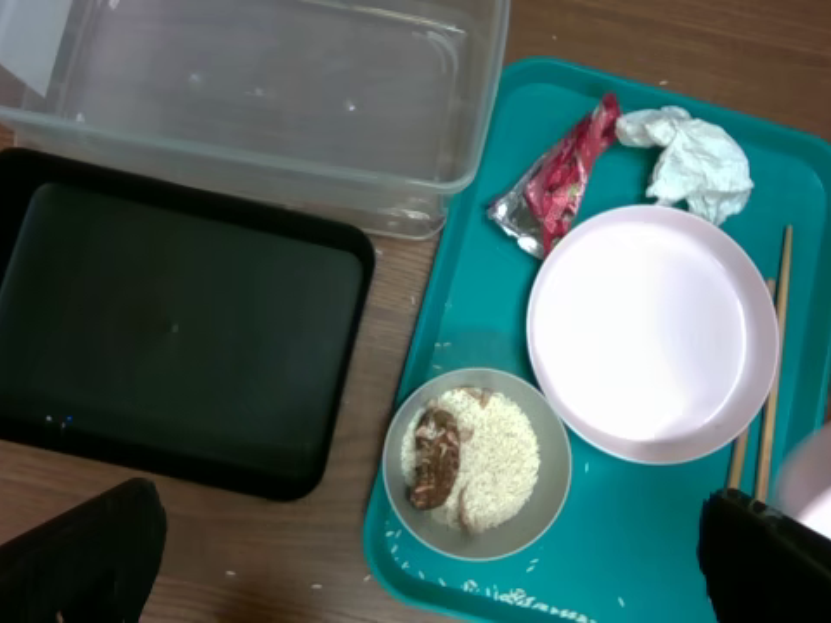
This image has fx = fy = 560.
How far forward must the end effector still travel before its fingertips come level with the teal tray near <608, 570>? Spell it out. Eight inches.
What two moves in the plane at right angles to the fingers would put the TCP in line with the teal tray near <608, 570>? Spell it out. Right five inches / down ten inches.
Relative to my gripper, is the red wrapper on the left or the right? Right.
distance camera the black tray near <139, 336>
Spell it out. Sixteen inches.
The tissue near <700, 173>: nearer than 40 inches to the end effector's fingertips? Yes.
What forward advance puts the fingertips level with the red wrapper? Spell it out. Thirteen inches.
